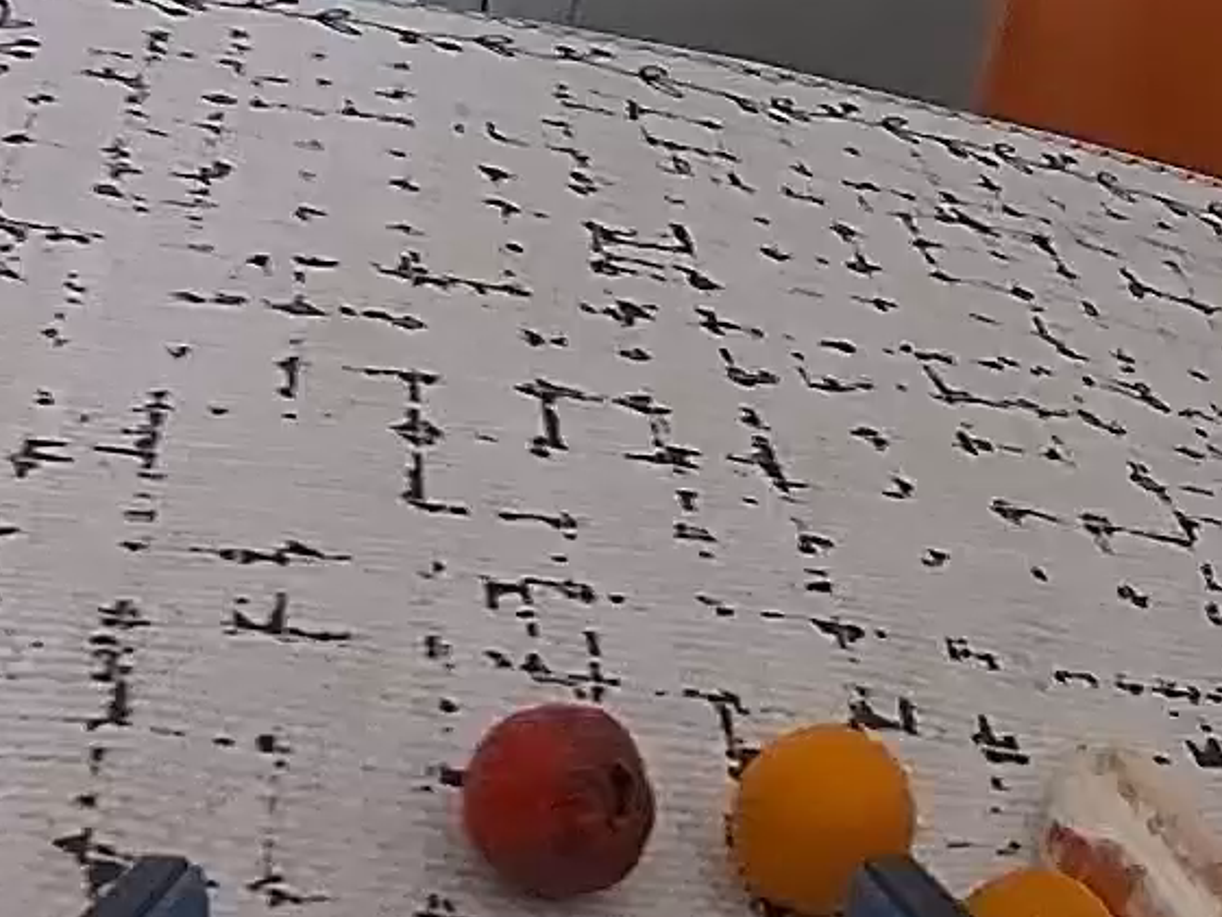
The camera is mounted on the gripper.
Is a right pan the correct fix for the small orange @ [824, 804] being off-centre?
yes
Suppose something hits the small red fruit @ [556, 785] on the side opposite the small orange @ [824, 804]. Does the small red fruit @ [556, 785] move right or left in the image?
right
